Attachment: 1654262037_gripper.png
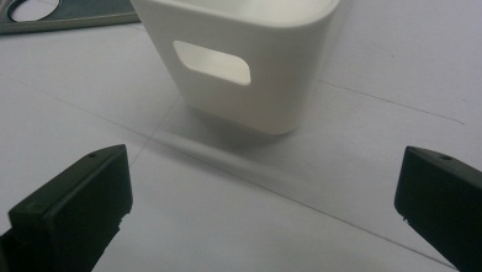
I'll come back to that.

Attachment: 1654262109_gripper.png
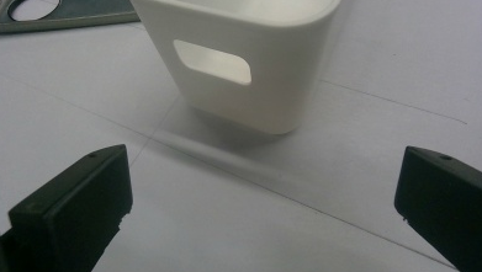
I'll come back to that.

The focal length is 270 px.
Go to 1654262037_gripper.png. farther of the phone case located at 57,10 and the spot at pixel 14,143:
phone case located at 57,10
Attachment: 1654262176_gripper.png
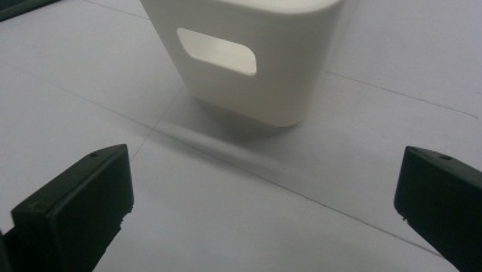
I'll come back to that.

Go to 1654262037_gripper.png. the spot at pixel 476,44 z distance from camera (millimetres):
213
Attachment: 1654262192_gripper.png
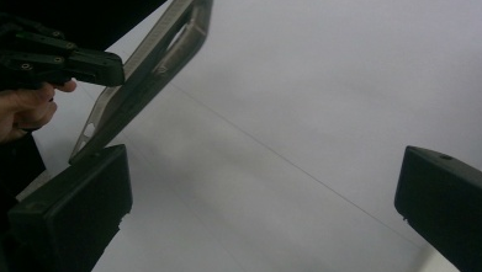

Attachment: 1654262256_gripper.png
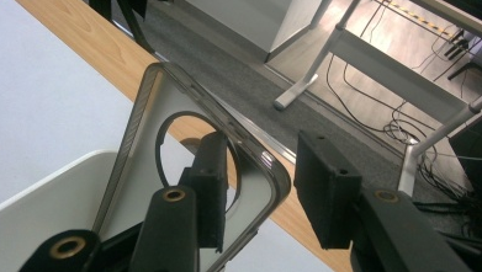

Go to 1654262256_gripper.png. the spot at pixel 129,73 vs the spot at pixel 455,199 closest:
spot at pixel 129,73
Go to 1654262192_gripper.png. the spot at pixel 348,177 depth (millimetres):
216
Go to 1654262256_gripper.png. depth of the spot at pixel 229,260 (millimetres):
117
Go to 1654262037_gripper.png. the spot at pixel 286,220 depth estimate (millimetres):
157
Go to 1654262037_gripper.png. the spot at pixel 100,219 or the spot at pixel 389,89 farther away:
spot at pixel 389,89
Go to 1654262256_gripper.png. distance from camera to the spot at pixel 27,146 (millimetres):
237
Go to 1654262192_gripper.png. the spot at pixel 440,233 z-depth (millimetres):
77
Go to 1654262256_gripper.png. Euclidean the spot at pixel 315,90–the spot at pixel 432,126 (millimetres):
909
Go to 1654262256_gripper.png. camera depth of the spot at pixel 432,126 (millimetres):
1867
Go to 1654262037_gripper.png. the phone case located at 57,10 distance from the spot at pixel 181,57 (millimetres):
222
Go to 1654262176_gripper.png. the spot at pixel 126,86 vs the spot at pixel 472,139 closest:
spot at pixel 472,139
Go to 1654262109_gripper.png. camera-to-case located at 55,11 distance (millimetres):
269
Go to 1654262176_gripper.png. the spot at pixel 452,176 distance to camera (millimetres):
72
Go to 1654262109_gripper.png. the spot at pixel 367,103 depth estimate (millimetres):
191
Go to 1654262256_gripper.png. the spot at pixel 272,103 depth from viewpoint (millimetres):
1468
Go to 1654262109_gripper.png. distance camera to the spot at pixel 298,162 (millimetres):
173
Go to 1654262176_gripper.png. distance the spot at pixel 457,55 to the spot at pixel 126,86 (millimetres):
249
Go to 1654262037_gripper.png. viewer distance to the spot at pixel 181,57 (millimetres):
141
